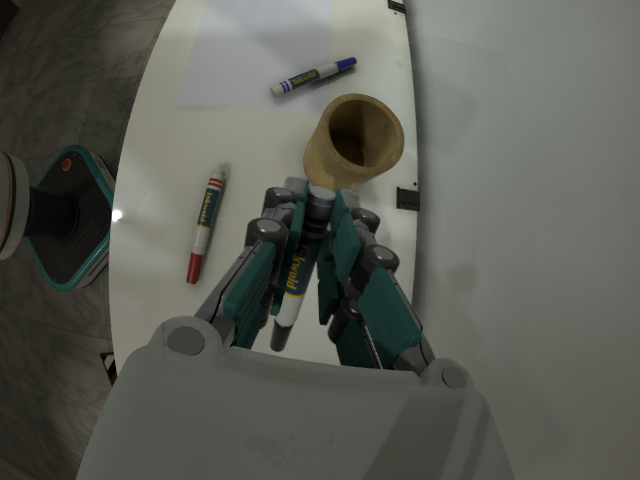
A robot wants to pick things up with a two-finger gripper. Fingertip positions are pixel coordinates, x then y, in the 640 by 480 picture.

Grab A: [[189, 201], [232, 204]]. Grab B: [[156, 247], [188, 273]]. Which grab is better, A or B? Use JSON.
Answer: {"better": "A", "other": "finger_hits_object"}

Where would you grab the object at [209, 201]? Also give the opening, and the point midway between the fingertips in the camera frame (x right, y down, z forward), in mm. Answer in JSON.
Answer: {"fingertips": [[190, 222], [219, 229]], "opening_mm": 39, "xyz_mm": [-138, -17, 309]}

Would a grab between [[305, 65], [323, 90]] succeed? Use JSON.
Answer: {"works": true}

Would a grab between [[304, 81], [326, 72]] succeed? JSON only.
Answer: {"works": false, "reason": "too_narrow"}

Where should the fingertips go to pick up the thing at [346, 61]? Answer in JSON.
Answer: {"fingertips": [[308, 67], [322, 86]]}

